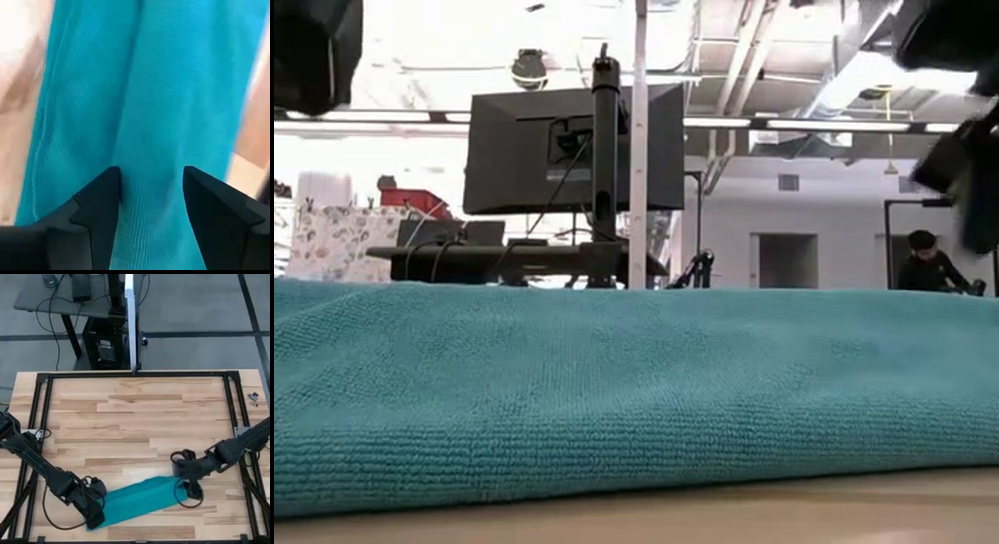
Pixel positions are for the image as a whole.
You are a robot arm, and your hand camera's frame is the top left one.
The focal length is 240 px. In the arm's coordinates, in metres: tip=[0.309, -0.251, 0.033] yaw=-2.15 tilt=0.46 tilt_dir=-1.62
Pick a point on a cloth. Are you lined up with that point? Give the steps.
Cloth: at (175, 89)
Where the gripper would land: (151, 178)
Gap right in the image ≈ 0.014 m
Gap up in the image ≈ 0.040 m
Image right, in the arm's axes = (cos(yaw), sin(yaw)) = (cos(-2.15), sin(-2.15)) = (-0.547, -0.837)
Image up, in the arm's axes = (-sin(yaw), cos(yaw)) = (0.837, -0.547)
Move = gap right × image right + gap up × image up = 0.014 × (-0.547, -0.837) + 0.040 × (0.837, -0.547) = (0.026, -0.034) m
New position = tip + move = (0.309, -0.251) + (0.026, -0.034) = (0.335, -0.285) m
Distance to move = √(0.026² + (-0.034)²) = 0.043 m
Lined up (within 0.02 m)? 0.043 ≥ 0.02, so no
